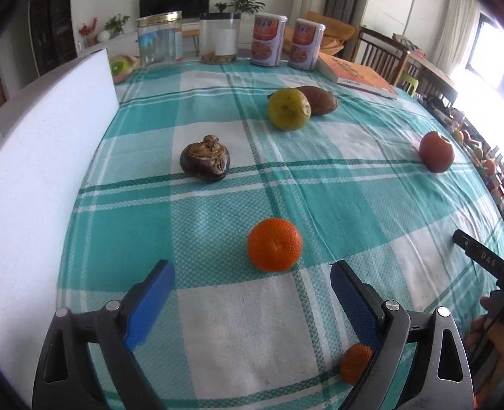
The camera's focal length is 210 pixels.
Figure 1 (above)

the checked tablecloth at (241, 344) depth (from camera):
10.4 centimeters
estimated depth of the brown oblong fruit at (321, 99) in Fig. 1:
23.1 centimeters
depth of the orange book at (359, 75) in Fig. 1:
36.4 centimeters
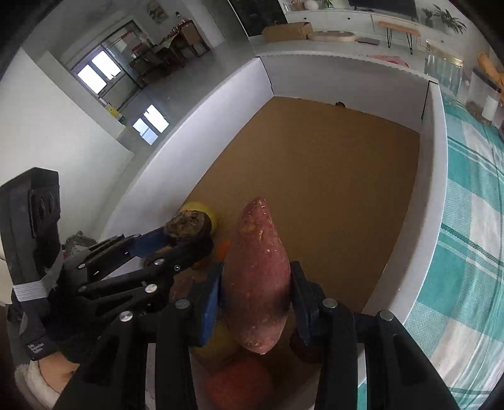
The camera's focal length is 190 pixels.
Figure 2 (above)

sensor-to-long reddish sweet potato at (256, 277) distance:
9.2 centimeters
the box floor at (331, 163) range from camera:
22.7 centimeters
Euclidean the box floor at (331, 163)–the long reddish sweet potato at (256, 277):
19.2 centimeters
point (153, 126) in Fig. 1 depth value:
21.0 centimeters
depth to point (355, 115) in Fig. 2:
24.4 centimeters
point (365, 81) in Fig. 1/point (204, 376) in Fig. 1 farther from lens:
point (365, 81) in Fig. 1
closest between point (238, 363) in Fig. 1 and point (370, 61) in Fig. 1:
point (238, 363) in Fig. 1
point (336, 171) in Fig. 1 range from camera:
19.4 centimeters
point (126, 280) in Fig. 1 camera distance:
11.6 centimeters
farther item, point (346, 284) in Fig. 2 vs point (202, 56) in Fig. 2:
point (202, 56) in Fig. 2
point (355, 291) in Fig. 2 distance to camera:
16.3 centimeters
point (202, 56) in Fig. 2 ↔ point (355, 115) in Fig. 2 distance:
413.9 centimeters
